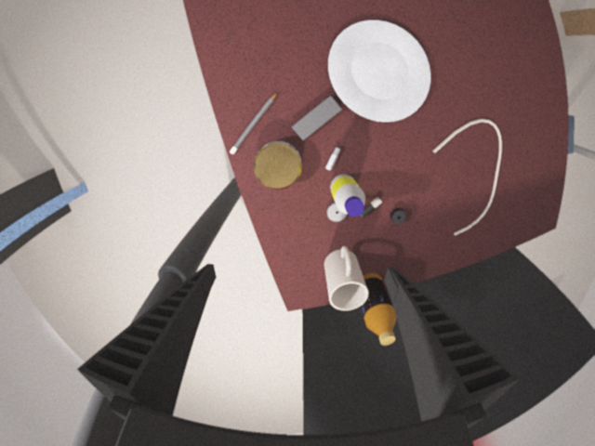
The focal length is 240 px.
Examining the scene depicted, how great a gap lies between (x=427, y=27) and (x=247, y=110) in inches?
15.42

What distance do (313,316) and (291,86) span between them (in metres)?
0.744

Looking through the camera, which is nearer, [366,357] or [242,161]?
[242,161]

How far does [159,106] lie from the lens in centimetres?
105.5

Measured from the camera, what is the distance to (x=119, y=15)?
76.7 centimetres

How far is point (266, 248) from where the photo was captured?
0.530 m

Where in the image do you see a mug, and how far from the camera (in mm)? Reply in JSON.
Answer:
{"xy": [341, 276], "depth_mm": 450}

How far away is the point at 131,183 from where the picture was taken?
4.083ft

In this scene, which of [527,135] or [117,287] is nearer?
[527,135]

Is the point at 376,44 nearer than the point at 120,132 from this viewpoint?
Yes

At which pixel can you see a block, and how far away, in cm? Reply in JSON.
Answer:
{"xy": [316, 118], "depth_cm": 39.5}

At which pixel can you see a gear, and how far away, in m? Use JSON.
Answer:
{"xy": [334, 213], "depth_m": 0.482}

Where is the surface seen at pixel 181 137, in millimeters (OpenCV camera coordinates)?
(-614, -456, 1137)

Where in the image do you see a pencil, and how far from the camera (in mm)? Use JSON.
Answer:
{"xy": [253, 124], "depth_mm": 406}

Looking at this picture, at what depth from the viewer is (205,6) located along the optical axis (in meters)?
0.304

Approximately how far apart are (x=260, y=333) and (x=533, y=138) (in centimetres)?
199.6

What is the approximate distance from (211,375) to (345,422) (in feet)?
7.667

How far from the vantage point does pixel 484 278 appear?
0.720 metres

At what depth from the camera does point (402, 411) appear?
447 mm

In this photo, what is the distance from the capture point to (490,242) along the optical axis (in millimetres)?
527

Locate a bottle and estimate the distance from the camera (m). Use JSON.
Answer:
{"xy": [348, 195], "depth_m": 0.381}

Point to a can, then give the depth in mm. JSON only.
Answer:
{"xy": [277, 165], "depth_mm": 415}

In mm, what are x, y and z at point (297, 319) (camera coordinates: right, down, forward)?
(3, 713, 1711)
